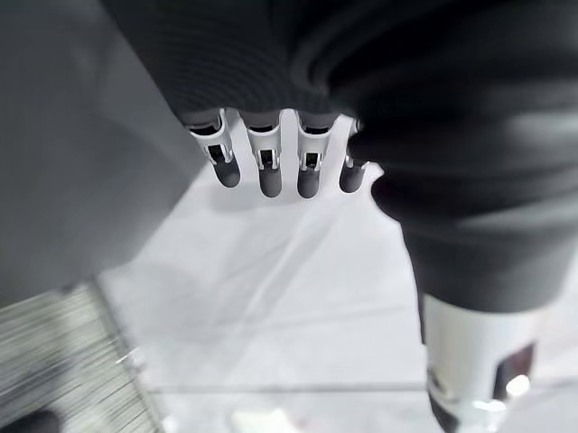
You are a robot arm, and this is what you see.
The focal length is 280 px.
Q: Give the depth of the spot at pixel x=386, y=200 relative to the camera. Give it in centimetres. Roughly is fine. Spell it out.
A: seven centimetres
Q: Give the depth of the spot at pixel x=217, y=47 relative to the camera. Give it in centimetres. Roughly is fine. Spell it out.
A: six centimetres
Q: Give the depth of the spot at pixel x=374, y=186 relative to the camera. Give it in centimetres. Roughly is fine. Spell it out.
A: eight centimetres
Q: Give the depth of the spot at pixel x=321, y=70 relative to the camera. Give it in centimetres. Roughly is fine. Spell it out.
A: six centimetres
Q: Give the depth of the spot at pixel x=451, y=52 relative to the camera. Give it in centimetres. Roughly is fine. Spell it out.
A: five centimetres
Q: Give the depth of the spot at pixel x=536, y=306 relative to the camera. Give it in centimetres. Roughly is fine. Spell it out.
A: seven centimetres
Q: Work out how far the spot at pixel x=358, y=128 is from the spot at pixel x=451, y=52. Give it in centimetres. Roughly is fine. Spell it out.
A: three centimetres
